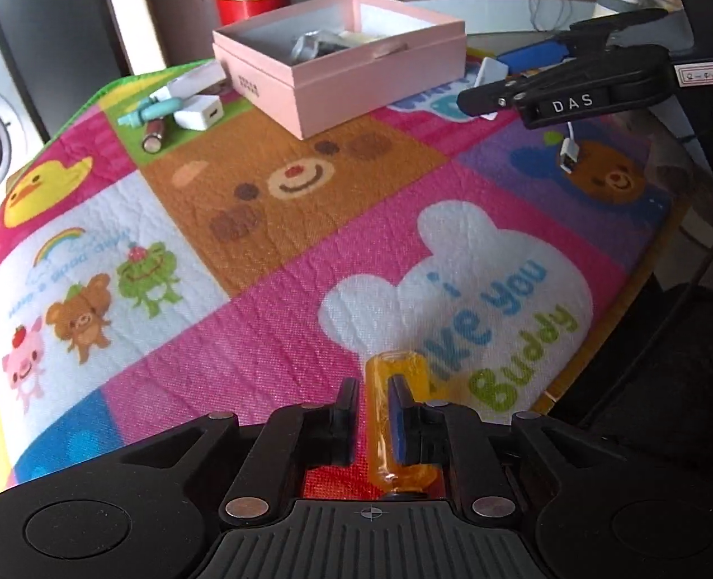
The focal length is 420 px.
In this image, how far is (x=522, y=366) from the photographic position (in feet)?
0.658

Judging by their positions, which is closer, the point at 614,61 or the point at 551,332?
the point at 614,61

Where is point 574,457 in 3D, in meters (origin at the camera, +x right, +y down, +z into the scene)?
(0.046, 0.036, 0.075)

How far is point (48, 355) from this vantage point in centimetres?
22.0

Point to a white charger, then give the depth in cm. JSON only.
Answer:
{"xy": [201, 112], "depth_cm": 35.4}

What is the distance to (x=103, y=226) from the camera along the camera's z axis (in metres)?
0.295

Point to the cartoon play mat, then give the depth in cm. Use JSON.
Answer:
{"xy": [268, 263], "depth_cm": 25.6}

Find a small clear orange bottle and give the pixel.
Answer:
[386,364]

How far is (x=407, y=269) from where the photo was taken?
24.6 cm

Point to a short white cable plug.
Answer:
(570, 151)

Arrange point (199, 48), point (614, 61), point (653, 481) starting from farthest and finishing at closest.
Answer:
point (199, 48)
point (614, 61)
point (653, 481)

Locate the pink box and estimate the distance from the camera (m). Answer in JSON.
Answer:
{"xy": [358, 79], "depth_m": 0.324}

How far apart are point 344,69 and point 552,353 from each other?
26.6 cm

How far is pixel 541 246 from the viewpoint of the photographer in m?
0.247

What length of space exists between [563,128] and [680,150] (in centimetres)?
15.7

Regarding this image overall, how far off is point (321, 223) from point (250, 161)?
4.08 inches

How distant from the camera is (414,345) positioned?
215 mm

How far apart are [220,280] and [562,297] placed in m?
0.207

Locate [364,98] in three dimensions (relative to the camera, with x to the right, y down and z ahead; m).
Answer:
(0.007, -0.168, 0.343)

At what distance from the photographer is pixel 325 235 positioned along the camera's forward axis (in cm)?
26.7

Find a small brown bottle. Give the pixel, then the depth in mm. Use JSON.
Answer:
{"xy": [154, 137], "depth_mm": 340}

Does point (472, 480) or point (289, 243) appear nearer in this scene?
point (472, 480)

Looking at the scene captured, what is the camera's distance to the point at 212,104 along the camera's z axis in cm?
36.2
